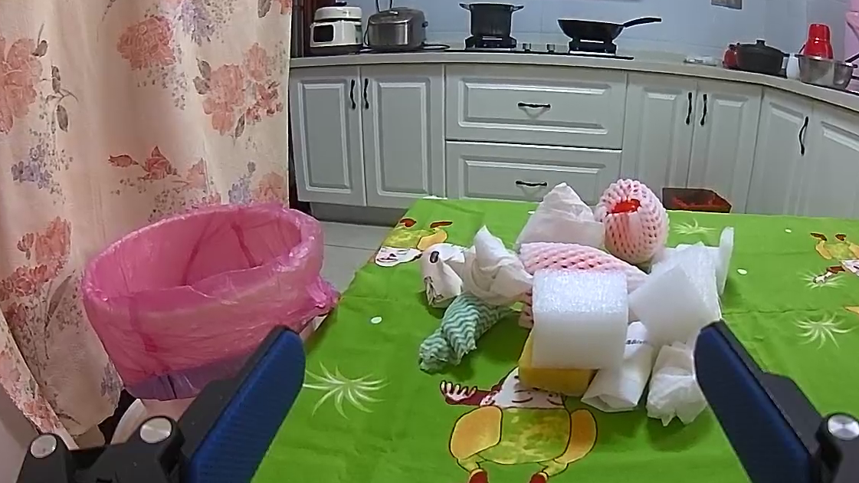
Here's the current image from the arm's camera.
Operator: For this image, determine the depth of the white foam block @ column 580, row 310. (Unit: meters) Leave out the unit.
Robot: 0.306
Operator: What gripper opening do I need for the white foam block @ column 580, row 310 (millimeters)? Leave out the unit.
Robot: 63
